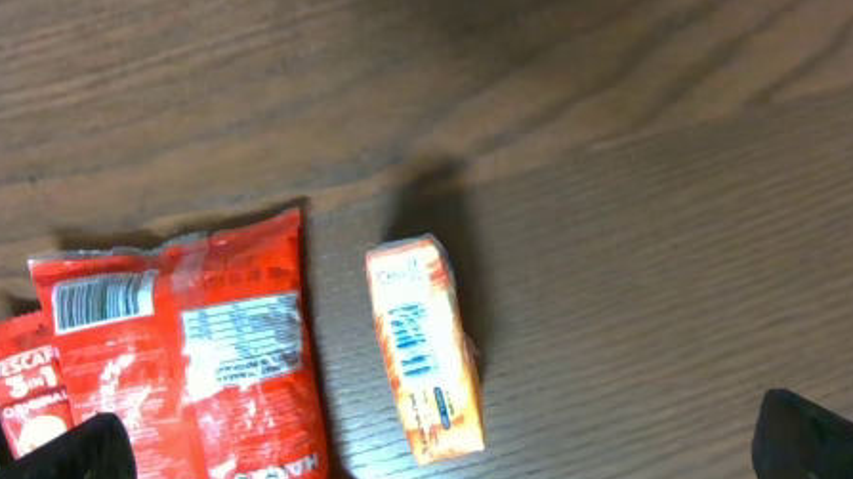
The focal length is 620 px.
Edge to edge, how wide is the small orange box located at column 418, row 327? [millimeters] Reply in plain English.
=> In reality, the small orange box located at column 418, row 327 is 28 millimeters wide.
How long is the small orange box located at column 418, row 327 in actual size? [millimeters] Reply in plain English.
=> In real life, the small orange box located at column 418, row 327 is about 76 millimeters long.
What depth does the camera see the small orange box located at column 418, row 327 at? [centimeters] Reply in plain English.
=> The small orange box located at column 418, row 327 has a depth from the camera of 20.7 centimeters.
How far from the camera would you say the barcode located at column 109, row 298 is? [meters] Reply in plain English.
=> Along the camera's viewing axis, the barcode located at column 109, row 298 is 0.236 meters out.
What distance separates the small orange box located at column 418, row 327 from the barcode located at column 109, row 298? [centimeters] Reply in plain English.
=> The real-world distance between the small orange box located at column 418, row 327 and the barcode located at column 109, row 298 is approximately 12.2 centimeters.
